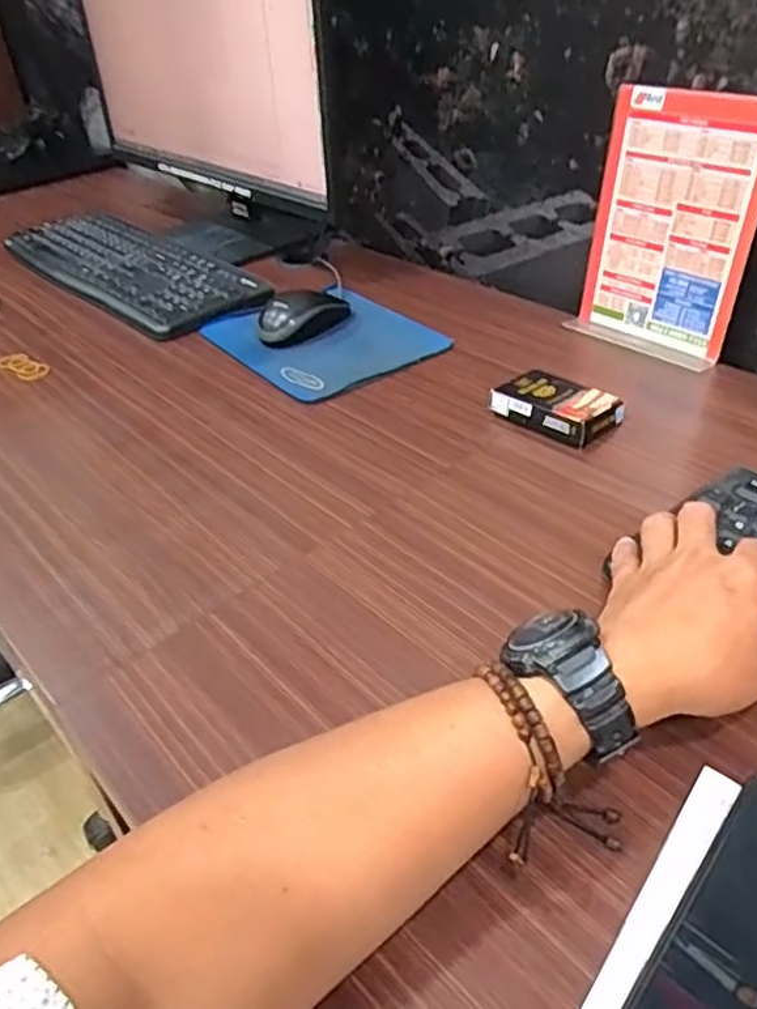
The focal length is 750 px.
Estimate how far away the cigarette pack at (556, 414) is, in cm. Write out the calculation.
Edge pixels: (494, 387), (615, 428)
Real size ≈ 10.3 cm
Size in pixels = √((615 − 494)² + (428 − 387)²) = 128 px
Distance = focal length × real size / size in pixels = 750 × 10.3 / 128 = 60.4 cm
